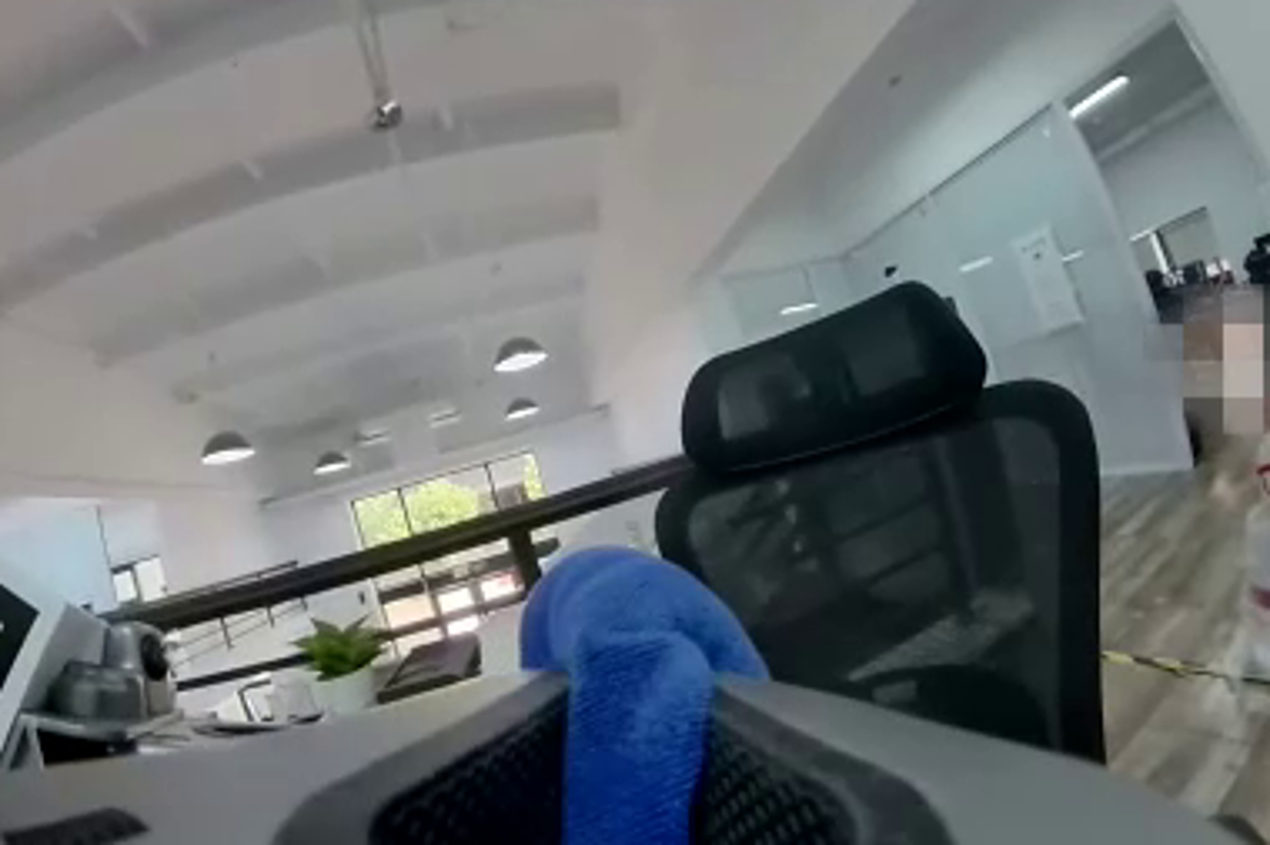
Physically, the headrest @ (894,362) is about 34 centimeters in length.
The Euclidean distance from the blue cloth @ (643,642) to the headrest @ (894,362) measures 54 centimeters.
